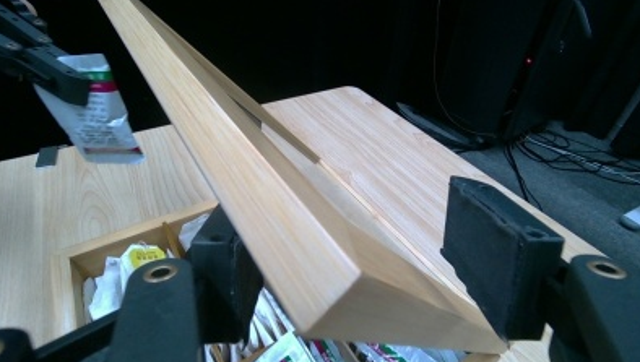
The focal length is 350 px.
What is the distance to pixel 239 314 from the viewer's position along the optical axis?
0.239ft

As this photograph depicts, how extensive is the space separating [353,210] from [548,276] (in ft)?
0.775

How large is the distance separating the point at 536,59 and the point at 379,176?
1.311 meters

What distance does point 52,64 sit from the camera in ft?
0.770

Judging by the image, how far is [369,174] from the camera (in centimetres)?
47.4

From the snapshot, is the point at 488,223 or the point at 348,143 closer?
the point at 488,223

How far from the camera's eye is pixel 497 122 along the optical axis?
1.564 metres

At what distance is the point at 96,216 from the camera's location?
398 mm

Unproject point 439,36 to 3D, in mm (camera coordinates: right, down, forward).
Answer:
(534, -646, 1553)

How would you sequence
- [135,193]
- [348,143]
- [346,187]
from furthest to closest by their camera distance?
[348,143], [135,193], [346,187]

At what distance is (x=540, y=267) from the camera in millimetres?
68

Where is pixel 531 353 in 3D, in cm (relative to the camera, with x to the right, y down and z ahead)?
(17.9, 14.6, 29.4)

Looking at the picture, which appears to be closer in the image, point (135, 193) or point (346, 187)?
point (346, 187)

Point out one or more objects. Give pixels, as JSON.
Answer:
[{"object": "lid", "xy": [250, 177]}]

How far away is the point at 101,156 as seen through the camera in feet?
0.907

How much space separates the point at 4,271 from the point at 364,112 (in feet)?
1.653

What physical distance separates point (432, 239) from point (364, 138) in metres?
0.208

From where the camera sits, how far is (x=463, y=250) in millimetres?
90
